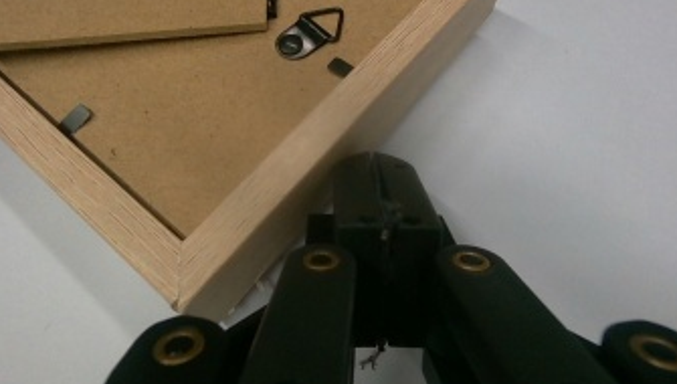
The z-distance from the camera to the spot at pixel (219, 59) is ten centimetres.
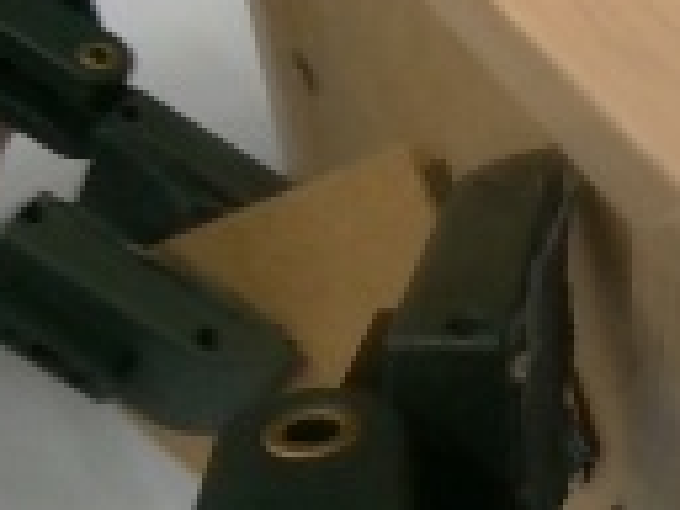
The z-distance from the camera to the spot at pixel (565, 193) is nine centimetres.
